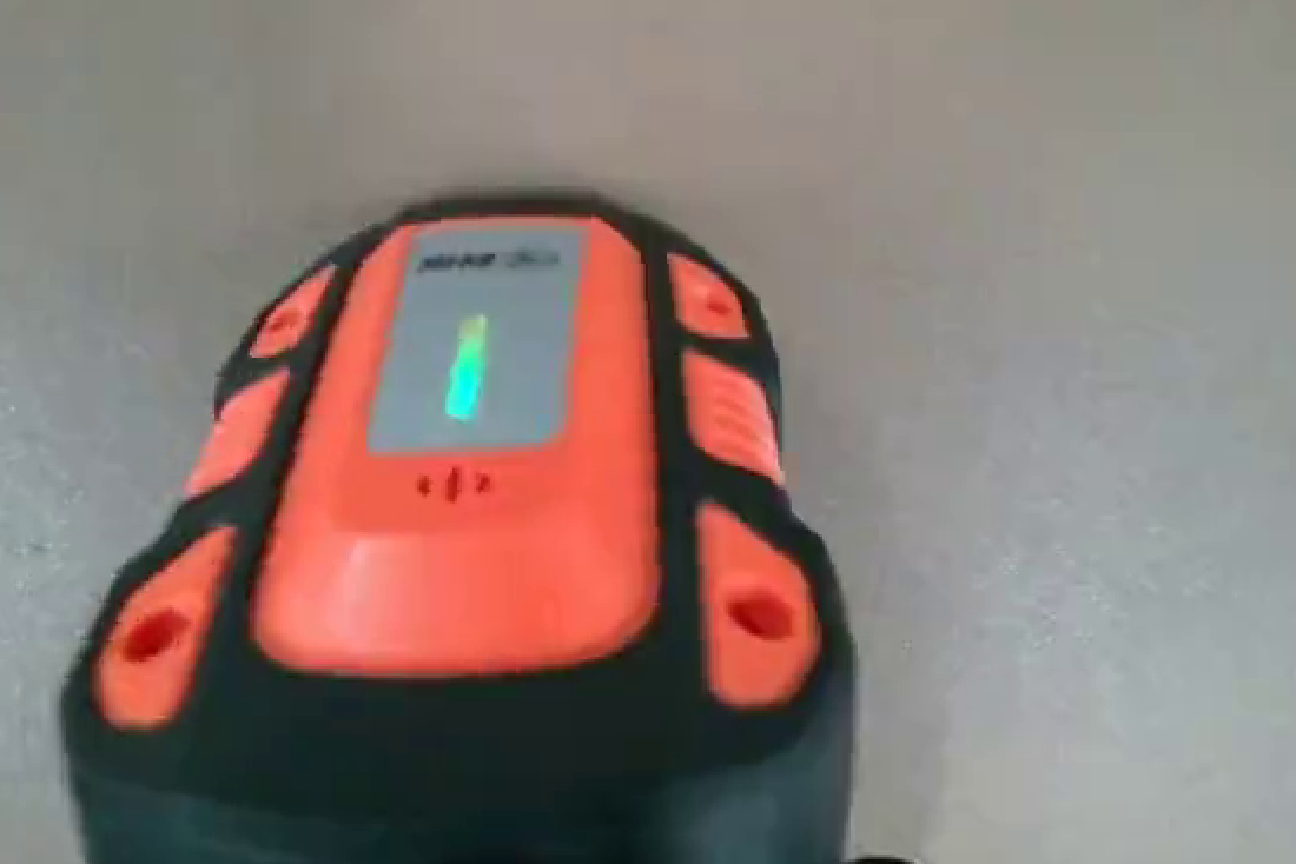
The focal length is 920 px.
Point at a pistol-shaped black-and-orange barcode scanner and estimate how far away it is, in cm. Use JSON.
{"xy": [458, 712], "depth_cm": 6.7}
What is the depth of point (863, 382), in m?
0.14
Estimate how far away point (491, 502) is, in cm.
7.7
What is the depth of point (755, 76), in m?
0.13
